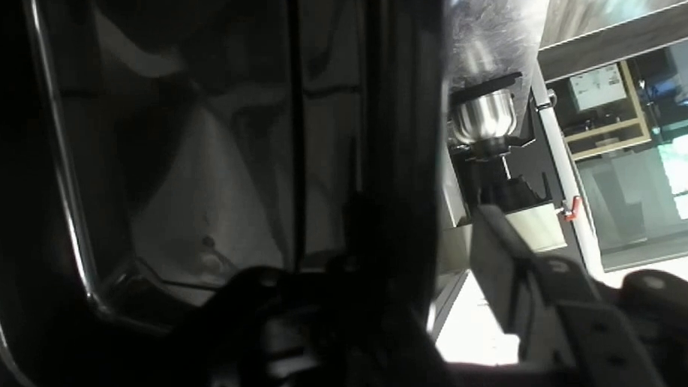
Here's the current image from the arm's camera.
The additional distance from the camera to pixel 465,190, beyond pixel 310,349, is 1.54 m.
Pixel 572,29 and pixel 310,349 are 4.75 m apart.
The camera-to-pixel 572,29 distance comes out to 4.31 m.
